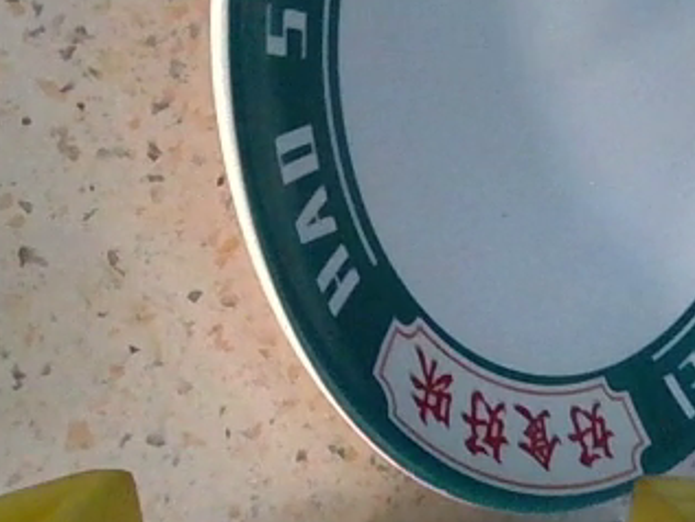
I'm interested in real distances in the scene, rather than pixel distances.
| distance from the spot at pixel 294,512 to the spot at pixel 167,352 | 0.041 meters |
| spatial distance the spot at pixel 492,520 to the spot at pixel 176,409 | 0.081 meters |
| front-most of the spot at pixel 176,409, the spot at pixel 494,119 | The spot at pixel 176,409 |
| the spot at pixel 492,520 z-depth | 0.185 meters |
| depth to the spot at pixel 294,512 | 0.156 meters |
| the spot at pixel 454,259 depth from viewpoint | 0.168 meters |
